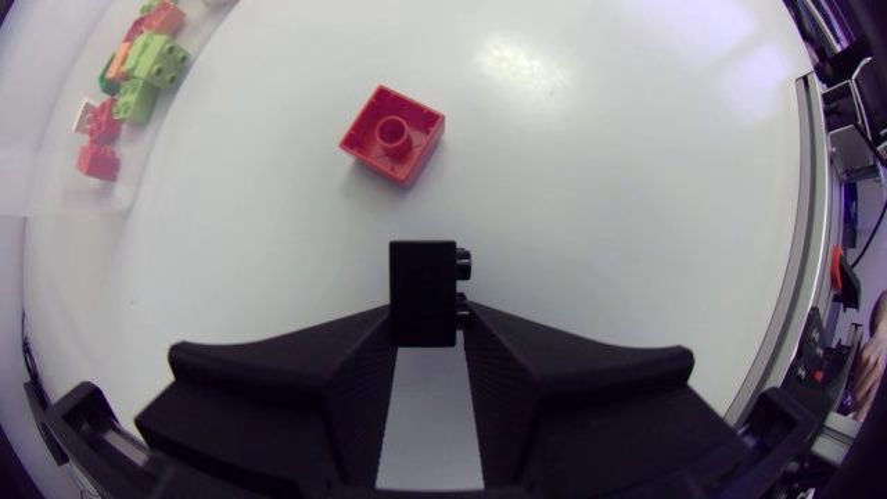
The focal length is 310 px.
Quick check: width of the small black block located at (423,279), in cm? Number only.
2.0
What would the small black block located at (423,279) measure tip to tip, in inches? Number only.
1.3
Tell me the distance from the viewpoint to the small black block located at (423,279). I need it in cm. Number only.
9.5
